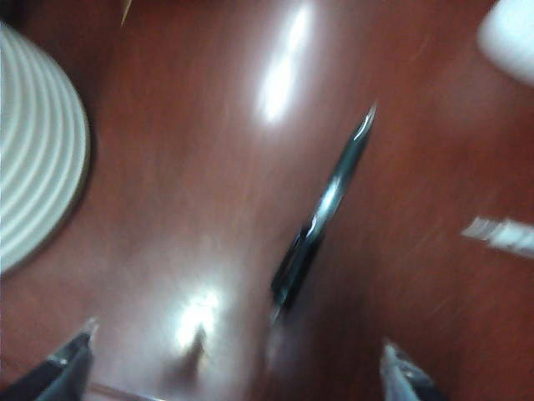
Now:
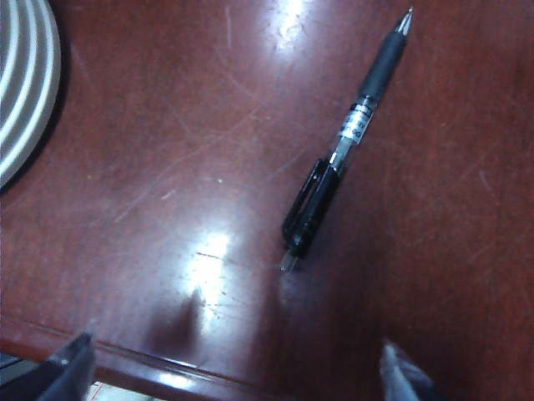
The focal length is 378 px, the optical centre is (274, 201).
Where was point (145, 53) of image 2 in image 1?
[159, 141]
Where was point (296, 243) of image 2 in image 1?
[284, 297]
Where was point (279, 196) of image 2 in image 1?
[269, 258]
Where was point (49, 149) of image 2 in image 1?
[75, 220]
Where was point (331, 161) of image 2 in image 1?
[312, 227]
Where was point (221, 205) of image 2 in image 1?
[219, 266]
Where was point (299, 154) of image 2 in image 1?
[285, 222]
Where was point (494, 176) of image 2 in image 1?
[450, 239]
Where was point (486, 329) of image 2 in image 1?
[453, 375]
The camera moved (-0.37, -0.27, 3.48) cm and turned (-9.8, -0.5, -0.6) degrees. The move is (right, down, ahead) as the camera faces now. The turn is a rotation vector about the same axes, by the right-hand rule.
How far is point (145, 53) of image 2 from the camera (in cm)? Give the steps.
In image 1: (159, 141)
Lens distortion: small
Corrected for the turn = (159, 141) rotated by (9.8, 0.5, 0.6) degrees = (159, 71)
Disparity in y = 71 − 53 = 18 px
Pixels from centre = 71 − 201 = -130 px
Depth = (focal length × move down − pixels from centre × move ahead) / disparity = (378 × (-0.27) − (-130) × 3.48) / 18 = (-102.06 − (-452.4)) / 18 = 350.34 / 18 = 19.5 cm
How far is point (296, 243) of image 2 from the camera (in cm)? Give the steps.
In image 1: (284, 297)
Lens distortion: small
Corrected for the turn = (284, 297) rotated by (9.8, 0.5, 0.6) degrees = (286, 231)
Disparity in y = 231 − 243 = -12 px
Pixels from centre = 231 − 201 = 30 px
Depth = (focal length × move down − pixels from centre × move ahead) / disparity = (378 × (-0.27) − 30 × 3.48) / (-12) = (-102.06 − 104.4) / (-12) = -206.46 / (-12) = 17.2 cm
